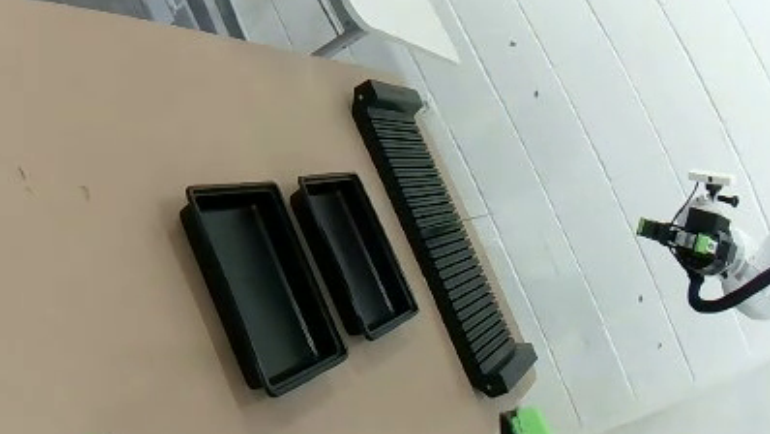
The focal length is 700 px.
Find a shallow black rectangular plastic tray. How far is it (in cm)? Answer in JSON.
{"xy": [275, 312], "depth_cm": 64.6}
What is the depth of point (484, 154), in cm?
207.9
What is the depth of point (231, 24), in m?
2.459
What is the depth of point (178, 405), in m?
0.502
